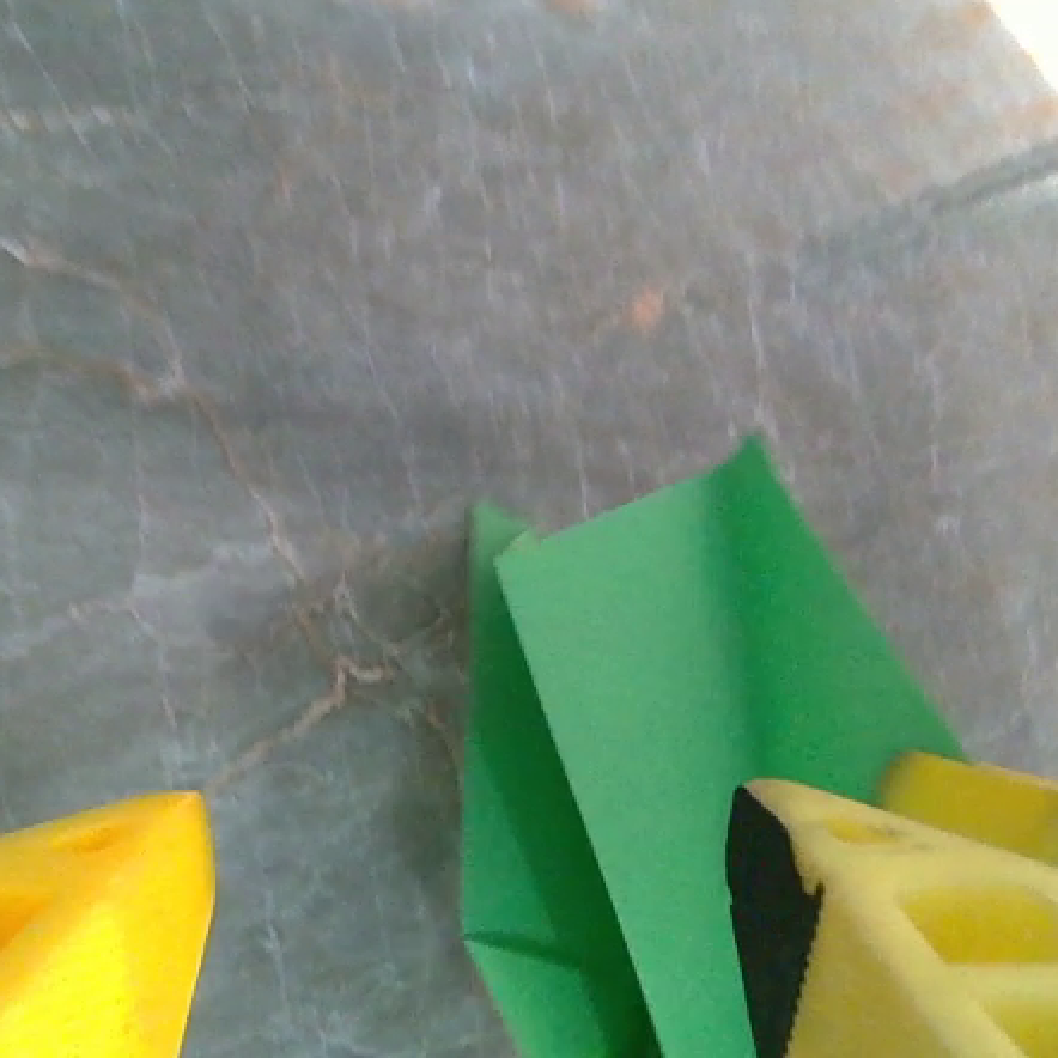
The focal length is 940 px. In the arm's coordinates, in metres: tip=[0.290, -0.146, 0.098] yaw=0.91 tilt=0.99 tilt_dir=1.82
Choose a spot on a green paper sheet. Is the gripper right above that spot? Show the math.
Green paper sheet: at (680, 649)
Spot straight below the gripper: (110, 800)
Offset right in the image: about 0.092 m
Offset up in the image: about 0.026 m
Image right, in the arm's axes = (cos(yaw), sin(yaw)) = (cos(0.91), sin(0.91)) = (0.614, 0.790)
Image up, in the arm's axes = (-sin(yaw), cos(yaw)) = (-0.790, 0.614)
Move = offset right * image right + offset up * image up = 0.092 * (0.614, 0.790) + 0.026 * (-0.790, 0.614) = (0.036, 0.089) m
Goal = tip + move = (0.290, -0.146) + (0.036, 0.089) = (0.326, -0.057) m
Length of the move = sqrt(0.036^2 + 0.089^2) = 0.096 m
Lined up (within 0.02 m)? 0.096 >= 0.02, so no
